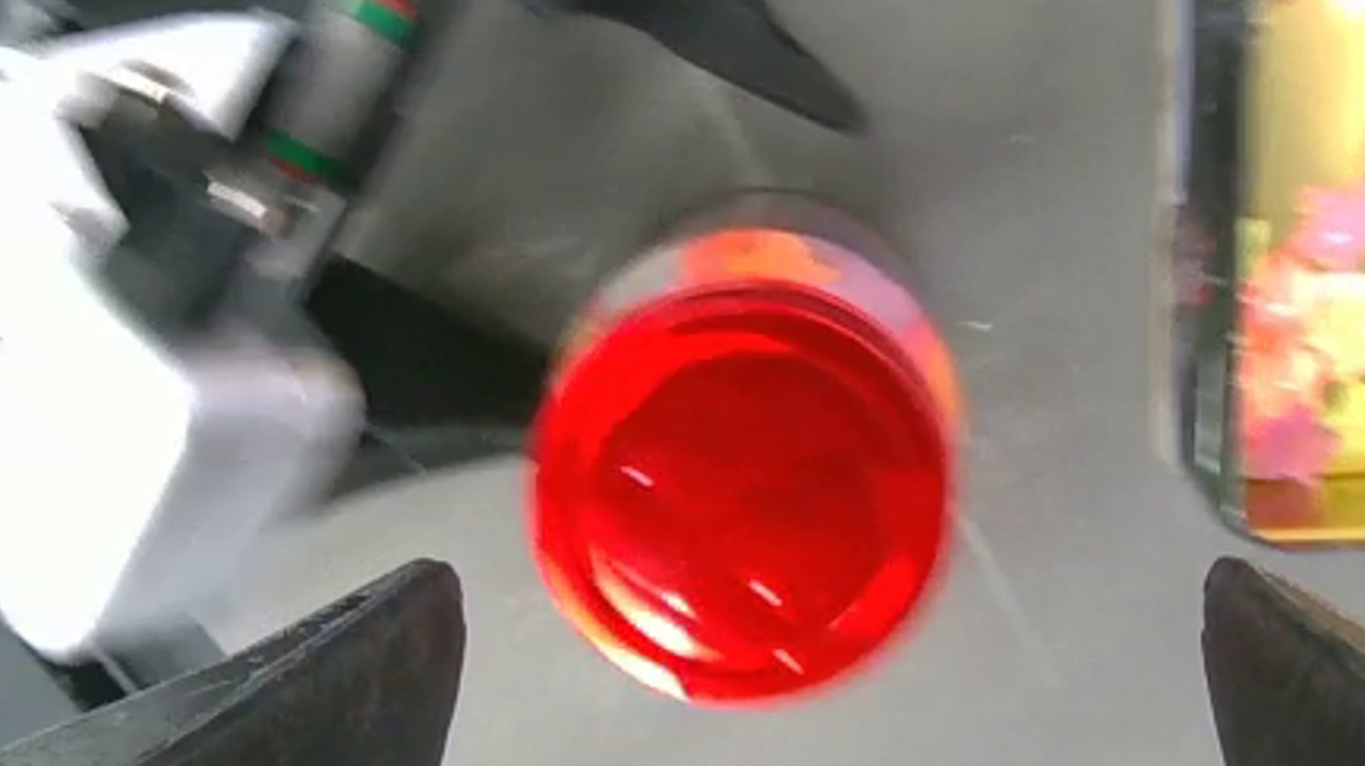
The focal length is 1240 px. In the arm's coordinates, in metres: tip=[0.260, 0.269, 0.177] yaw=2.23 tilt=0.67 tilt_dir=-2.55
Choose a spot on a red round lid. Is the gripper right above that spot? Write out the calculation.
Red round lid: pixel (742, 449)
Spot straight below the gripper: (822, 520)
Offset right in the image ≈ -0.011 m
Offset up in the image ≈ 0.010 m
Image right, in the arm's axes = (cos(yaw), sin(yaw)) = (cos(2.23), sin(2.23)) = (-0.612, 0.790)
Image up, in the arm's axes = (-sin(yaw), cos(yaw)) = (-0.790, -0.612)
Move = offset right × image right + offset up × image up = -0.011 × (-0.612, 0.790) + 0.010 × (-0.790, -0.612) = (-0.001, -0.015) m
Goal = tip + move = (0.260, 0.269) + (-0.001, -0.015) = (0.259, 0.254) m
Distance to move = √((-0.001)² + (-0.015)²) = 0.015 m
Lined up (within 0.02 m)? 0.015 < 0.02, so yes
